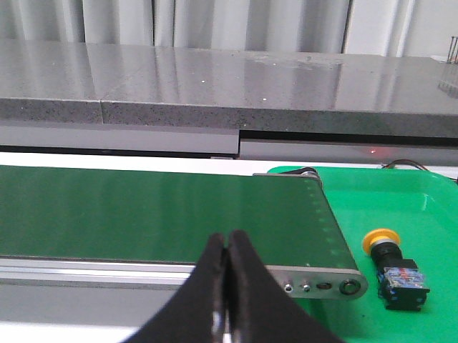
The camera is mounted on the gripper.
The move that takes the tool tip to the button located at [396, 269], in its own frame, is 0.152 meters to the right, 0.137 meters down and 0.176 meters forward.
Moving straight along its axis, the tool tip reaches the level of the green tray located at [429, 215] after 0.321 meters.
Ignoring sideways offset, the conveyor belt located at [157, 210] is ahead of the fingertips along the gripper's pointing direction by 0.200 meters.
Relative to the jaws, the side-to-side position of the green tray located at [429, 215] is 0.262 meters to the right.
Compared with the jaws, the conveyor belt located at [157, 210] is off to the left.
